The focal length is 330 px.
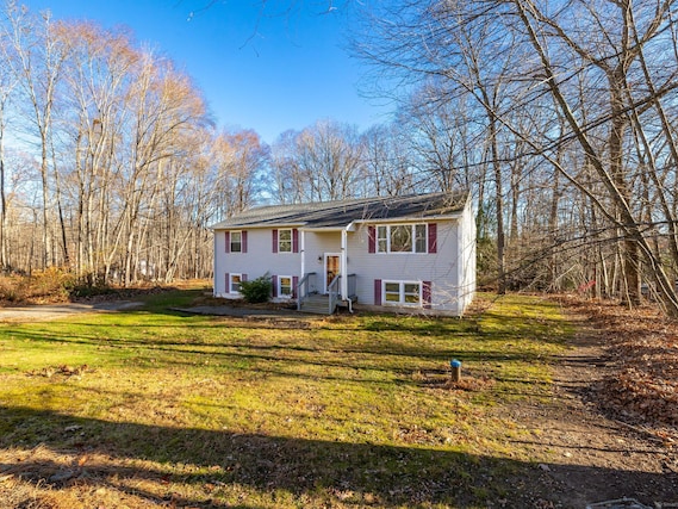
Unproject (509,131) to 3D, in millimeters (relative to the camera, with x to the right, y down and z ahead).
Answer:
(2144, -1543, 4149)

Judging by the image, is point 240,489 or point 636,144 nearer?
point 240,489

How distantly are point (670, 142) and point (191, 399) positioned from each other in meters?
7.32

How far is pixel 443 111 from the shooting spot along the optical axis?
14.3 ft

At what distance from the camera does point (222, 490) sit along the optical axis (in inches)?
122

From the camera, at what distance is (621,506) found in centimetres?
288

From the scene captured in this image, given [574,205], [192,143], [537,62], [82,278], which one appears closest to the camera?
[537,62]

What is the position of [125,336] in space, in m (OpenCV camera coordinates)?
(-6.10, 2.36, 9.41)

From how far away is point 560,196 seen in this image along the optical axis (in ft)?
17.4

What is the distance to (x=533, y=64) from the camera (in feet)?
13.0

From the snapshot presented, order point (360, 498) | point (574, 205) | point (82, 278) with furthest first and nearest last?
1. point (82, 278)
2. point (574, 205)
3. point (360, 498)

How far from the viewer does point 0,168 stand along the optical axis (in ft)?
70.5

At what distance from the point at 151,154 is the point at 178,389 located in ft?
62.5

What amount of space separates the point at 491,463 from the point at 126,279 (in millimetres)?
23433

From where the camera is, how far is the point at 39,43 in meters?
16.9

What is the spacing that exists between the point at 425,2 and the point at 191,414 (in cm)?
579

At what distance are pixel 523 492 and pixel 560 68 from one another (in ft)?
14.9

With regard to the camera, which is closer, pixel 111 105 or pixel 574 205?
pixel 574 205

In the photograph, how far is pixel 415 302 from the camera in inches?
514

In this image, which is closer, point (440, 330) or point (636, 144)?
point (636, 144)

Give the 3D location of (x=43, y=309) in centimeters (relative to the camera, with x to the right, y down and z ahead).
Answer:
(-1251, 233, 1392)

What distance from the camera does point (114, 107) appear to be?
766 inches

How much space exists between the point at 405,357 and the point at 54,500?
20.5 feet
